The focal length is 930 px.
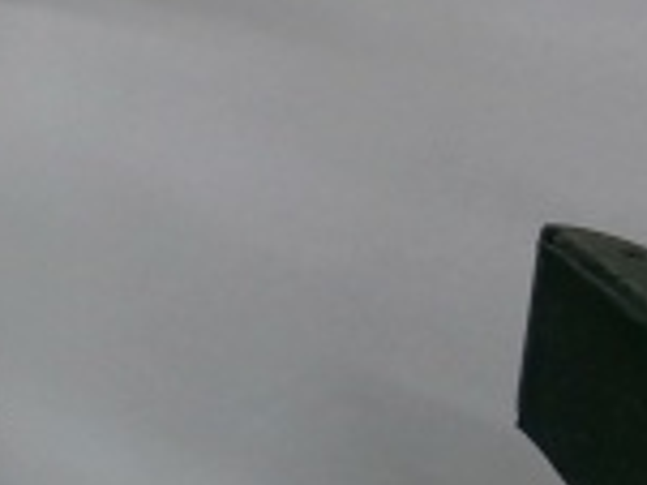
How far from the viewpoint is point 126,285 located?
0.503 ft

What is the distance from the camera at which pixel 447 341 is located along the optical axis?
0.477 ft

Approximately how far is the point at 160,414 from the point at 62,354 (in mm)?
20

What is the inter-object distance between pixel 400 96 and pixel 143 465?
75mm

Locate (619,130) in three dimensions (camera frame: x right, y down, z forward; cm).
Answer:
(4.7, -1.8, 15.7)

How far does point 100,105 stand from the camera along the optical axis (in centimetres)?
16.9

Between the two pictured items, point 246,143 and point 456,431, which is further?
point 246,143

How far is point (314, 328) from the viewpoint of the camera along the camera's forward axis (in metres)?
0.148

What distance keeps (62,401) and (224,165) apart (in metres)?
0.049

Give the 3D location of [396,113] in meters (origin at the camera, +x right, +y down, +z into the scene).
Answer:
(0.012, -0.022, 0.162)

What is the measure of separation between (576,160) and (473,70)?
0.078ft

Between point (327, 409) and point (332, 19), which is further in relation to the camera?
point (332, 19)

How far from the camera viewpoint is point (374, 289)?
0.150 meters

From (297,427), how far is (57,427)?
1.51 inches

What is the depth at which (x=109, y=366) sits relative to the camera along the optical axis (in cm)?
14.8

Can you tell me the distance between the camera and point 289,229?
155 mm

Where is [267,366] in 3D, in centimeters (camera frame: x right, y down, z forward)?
(-0.9, 1.9, 14.6)

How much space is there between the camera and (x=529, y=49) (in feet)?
0.540

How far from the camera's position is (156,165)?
163 millimetres
